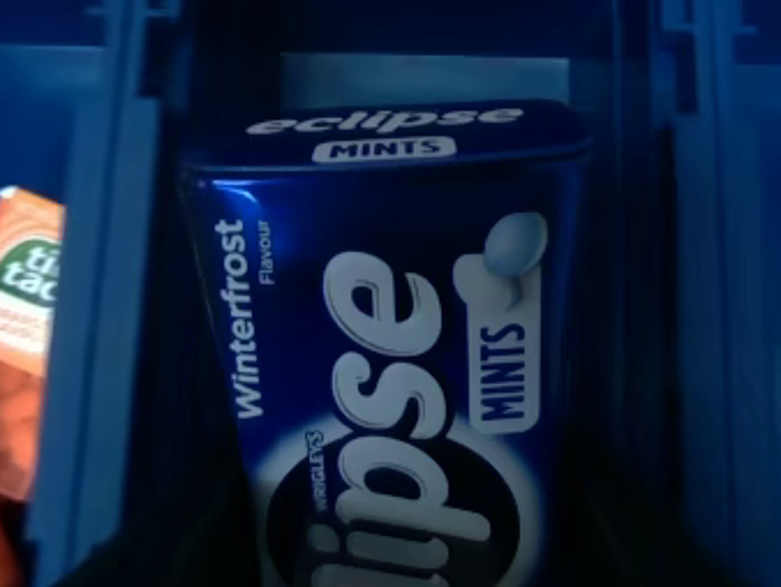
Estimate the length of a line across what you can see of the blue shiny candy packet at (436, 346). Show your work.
Real size ≈ 3.2 cm
Edge pixels: (218, 346), (560, 346)
Size in the image = 560 - 218 = 342 px
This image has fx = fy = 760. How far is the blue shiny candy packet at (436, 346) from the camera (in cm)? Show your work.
Depth = focal length × real size / size in the image = 760 × 3.2 / 342 = 7.1 cm
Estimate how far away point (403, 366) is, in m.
0.069
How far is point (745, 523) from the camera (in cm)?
11.1
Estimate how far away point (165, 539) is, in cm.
6.6
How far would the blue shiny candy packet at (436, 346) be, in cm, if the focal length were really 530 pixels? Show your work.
Depth = focal length × real size / size in the image = 530 × 3.2 / 342 = 5.0 cm
